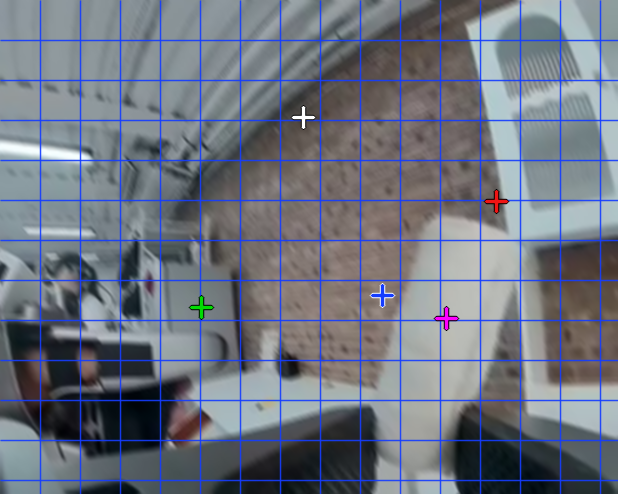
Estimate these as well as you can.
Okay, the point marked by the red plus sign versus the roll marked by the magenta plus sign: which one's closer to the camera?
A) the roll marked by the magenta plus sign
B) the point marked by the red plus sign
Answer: A) the roll marked by the magenta plus sign
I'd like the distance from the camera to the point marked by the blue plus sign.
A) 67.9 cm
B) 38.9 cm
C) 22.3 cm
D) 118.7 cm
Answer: D) 118.7 cm
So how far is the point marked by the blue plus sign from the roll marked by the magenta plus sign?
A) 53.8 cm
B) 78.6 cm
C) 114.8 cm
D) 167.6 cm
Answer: C) 114.8 cm
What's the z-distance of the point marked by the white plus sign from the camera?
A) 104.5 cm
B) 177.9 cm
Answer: B) 177.9 cm
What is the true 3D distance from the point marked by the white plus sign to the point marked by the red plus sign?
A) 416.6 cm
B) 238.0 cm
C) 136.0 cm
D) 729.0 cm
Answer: C) 136.0 cm
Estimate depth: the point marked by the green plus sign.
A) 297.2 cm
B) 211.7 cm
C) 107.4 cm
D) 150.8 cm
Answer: B) 211.7 cm
